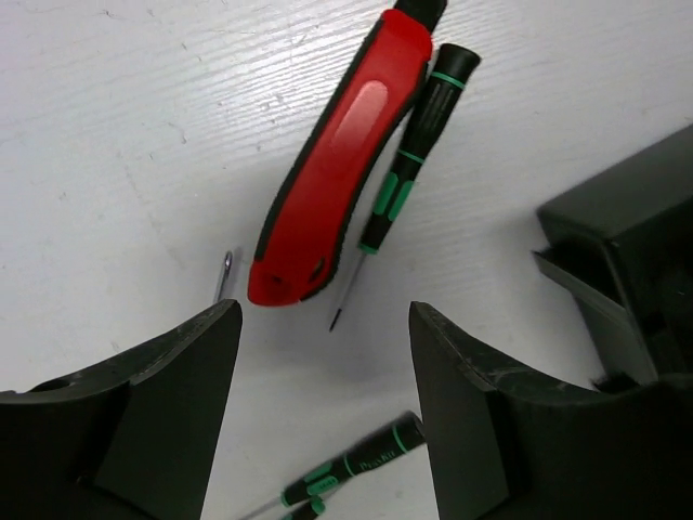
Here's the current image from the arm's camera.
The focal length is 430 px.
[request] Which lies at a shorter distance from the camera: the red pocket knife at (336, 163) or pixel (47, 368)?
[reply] The red pocket knife at (336, 163), it seems.
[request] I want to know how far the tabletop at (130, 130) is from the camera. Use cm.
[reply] The camera is 19.7 cm from the tabletop at (130, 130).
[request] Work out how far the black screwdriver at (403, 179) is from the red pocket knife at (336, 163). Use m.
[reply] About 0.033 m.
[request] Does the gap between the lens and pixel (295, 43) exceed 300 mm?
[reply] nope
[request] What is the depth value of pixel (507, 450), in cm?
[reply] Estimated at 6.3 cm.
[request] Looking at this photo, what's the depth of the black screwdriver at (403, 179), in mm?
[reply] It's roughly 193 mm from the lens.
